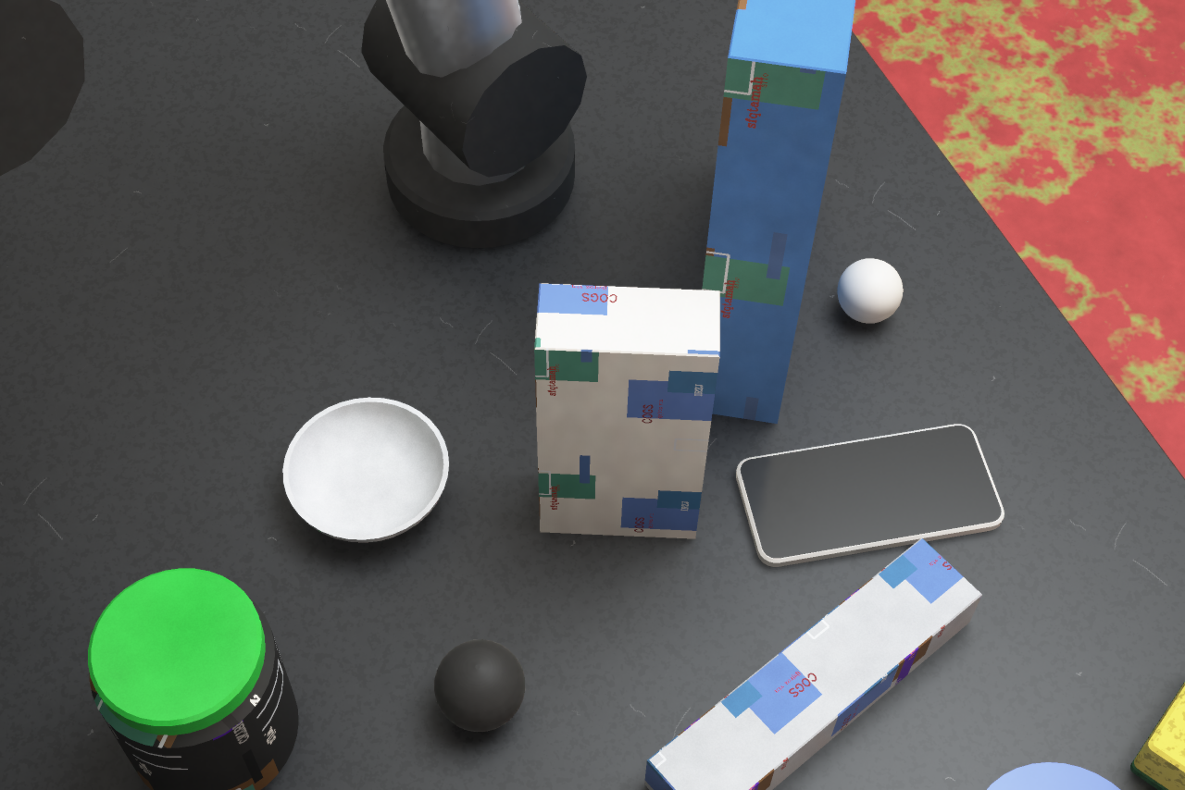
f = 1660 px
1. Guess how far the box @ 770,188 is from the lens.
around 81.6 cm
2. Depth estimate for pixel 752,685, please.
around 86.0 cm
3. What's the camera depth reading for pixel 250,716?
around 79.3 cm
